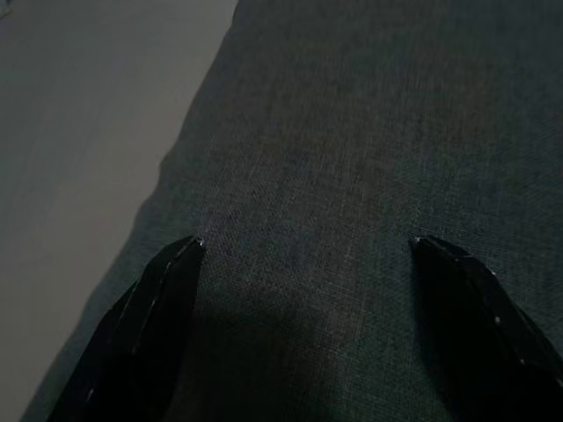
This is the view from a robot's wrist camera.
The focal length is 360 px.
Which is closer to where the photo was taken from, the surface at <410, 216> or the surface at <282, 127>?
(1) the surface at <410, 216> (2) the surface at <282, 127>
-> (1)
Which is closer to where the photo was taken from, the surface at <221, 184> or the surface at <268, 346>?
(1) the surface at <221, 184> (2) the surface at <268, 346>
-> (2)
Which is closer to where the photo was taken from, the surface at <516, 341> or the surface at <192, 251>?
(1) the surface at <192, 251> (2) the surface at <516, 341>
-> (2)
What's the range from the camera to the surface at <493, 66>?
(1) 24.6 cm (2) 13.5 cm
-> (2)
